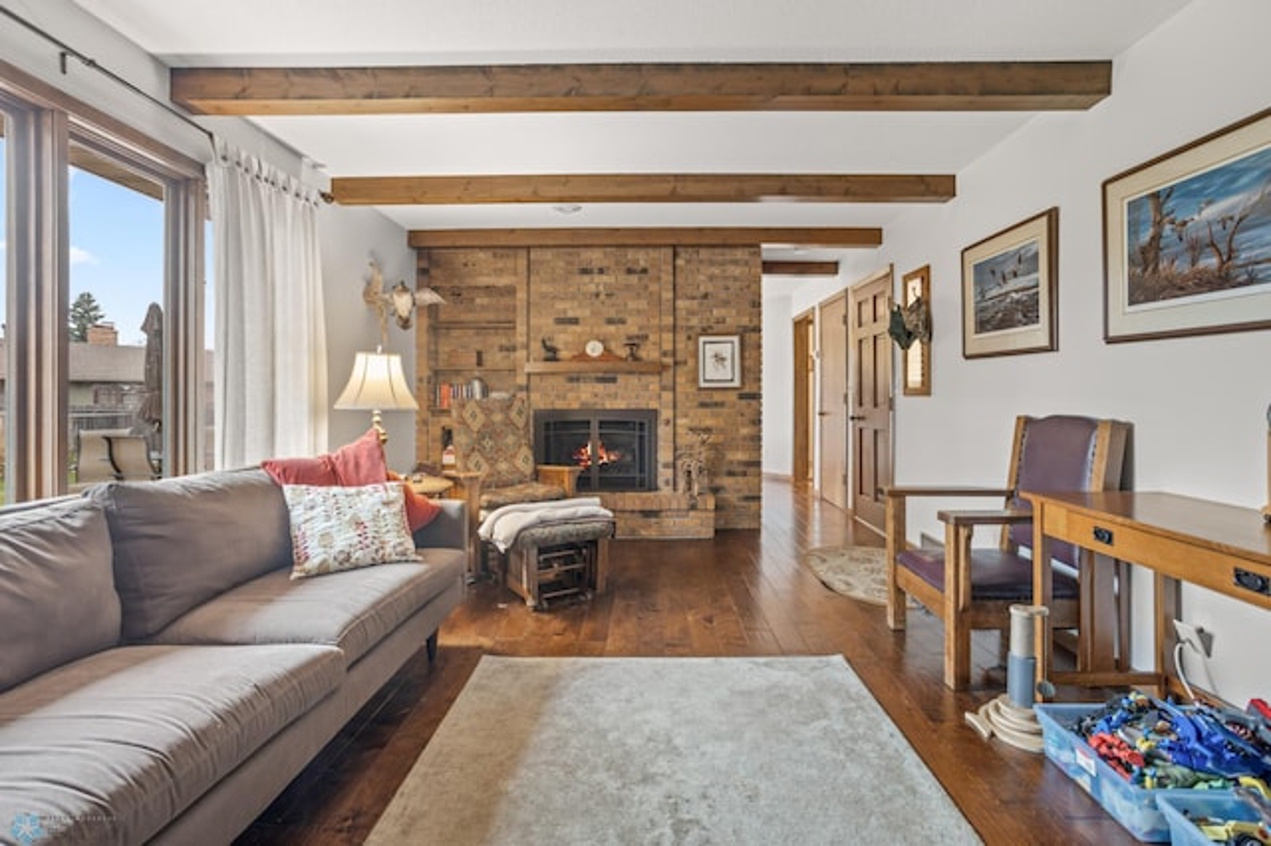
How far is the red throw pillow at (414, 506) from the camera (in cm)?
273.8
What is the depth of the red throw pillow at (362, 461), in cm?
278.3
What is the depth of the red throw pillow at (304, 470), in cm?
257.6
